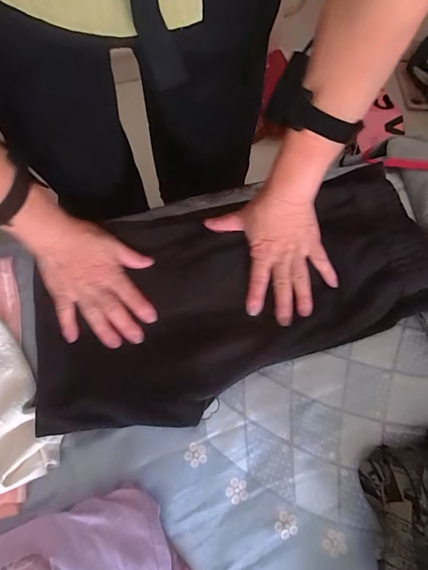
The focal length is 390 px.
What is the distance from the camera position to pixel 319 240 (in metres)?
0.473

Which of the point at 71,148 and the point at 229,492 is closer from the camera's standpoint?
the point at 229,492

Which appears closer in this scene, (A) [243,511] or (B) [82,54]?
(A) [243,511]

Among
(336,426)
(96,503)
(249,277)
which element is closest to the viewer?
(96,503)

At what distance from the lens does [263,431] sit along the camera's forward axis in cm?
42.2

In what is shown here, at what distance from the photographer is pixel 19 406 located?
405mm

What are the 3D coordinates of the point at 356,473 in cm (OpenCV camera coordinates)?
(15.0, 19.9, 40.4)

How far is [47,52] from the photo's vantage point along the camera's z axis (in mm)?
425

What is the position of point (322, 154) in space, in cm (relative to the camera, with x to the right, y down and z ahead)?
(10.9, -13.1, 39.9)

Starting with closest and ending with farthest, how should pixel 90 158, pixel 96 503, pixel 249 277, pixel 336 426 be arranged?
pixel 96 503 < pixel 336 426 < pixel 249 277 < pixel 90 158

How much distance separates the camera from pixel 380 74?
1.080 feet

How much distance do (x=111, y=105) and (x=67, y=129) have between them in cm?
7.4

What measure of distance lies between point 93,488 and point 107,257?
25.3 centimetres

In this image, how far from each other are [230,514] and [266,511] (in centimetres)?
3.7

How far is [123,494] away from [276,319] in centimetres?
24.6

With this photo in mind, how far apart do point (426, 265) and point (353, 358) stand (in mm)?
130

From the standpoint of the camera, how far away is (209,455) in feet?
1.361

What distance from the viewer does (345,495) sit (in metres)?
0.397

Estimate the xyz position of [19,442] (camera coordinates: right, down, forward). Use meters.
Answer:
(-0.197, 0.160, 0.396)

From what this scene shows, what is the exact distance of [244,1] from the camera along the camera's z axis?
45.5 cm

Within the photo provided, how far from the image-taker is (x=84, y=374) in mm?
432

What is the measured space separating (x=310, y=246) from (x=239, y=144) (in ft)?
0.625

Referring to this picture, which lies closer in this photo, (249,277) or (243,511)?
(243,511)
